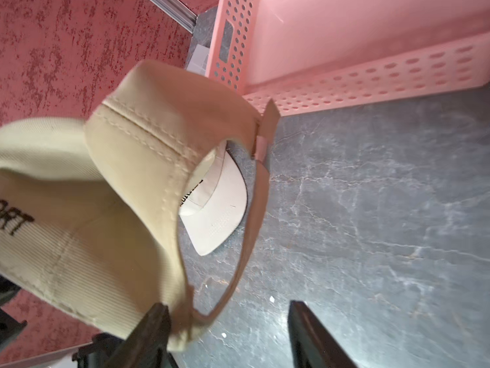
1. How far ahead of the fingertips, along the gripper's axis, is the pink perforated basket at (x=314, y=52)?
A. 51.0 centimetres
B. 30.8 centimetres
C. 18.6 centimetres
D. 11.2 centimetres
B. 30.8 centimetres
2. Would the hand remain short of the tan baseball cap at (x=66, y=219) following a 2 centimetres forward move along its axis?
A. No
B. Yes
B. Yes
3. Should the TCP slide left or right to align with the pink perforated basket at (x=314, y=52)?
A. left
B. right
B. right
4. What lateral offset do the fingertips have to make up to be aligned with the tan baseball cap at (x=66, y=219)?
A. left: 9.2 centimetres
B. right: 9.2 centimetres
A. left: 9.2 centimetres
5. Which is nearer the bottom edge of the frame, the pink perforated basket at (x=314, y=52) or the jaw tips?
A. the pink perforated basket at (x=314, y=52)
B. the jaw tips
B. the jaw tips
